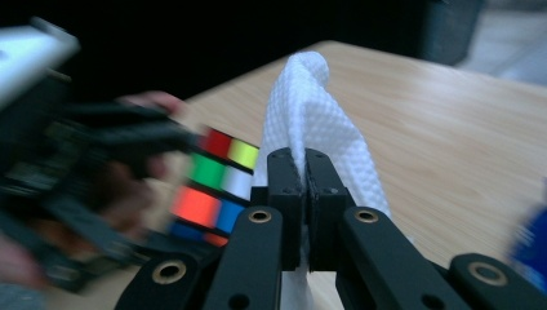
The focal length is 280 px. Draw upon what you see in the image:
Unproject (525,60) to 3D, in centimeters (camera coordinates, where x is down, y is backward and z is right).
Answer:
(-57.4, -168.9, 153.3)

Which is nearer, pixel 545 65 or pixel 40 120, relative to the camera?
pixel 40 120

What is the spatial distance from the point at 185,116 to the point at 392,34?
116.5 centimetres

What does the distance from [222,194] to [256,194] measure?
0.052 m

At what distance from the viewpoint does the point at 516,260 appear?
0.198 metres

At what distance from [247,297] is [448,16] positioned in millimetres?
1805

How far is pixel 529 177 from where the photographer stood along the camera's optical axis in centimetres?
26.2

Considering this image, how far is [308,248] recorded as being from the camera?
0.083m

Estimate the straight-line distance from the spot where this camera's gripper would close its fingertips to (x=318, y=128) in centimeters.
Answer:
2.2

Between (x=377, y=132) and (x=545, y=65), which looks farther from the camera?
(x=545, y=65)

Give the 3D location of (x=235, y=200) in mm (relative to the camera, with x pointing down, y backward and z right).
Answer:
(22, -134, -18)

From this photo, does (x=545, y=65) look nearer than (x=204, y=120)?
No

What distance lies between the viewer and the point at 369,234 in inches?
2.45

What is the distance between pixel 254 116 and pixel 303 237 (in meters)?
0.348

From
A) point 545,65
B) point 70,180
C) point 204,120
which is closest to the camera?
point 70,180

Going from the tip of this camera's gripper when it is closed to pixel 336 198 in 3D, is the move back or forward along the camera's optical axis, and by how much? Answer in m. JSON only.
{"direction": "back", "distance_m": 0.038}

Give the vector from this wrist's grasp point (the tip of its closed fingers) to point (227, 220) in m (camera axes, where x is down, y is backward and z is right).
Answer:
(0.024, -0.017, -0.029)

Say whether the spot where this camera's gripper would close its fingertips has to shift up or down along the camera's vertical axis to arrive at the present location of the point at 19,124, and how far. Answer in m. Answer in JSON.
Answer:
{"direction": "up", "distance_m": 0.019}

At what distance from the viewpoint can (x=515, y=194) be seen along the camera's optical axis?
25.0 centimetres

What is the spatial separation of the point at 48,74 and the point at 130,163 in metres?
0.068

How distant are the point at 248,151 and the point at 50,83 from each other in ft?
0.324

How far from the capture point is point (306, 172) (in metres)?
0.092

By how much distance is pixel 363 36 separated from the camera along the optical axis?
1.339 meters

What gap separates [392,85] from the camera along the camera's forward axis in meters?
0.433

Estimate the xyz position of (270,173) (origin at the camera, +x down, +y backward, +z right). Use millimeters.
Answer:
(6, -85, -1)

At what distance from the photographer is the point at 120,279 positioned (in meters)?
0.242

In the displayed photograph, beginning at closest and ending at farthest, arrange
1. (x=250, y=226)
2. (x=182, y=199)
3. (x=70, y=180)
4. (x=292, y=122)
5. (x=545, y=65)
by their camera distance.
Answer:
(x=250, y=226)
(x=292, y=122)
(x=182, y=199)
(x=70, y=180)
(x=545, y=65)
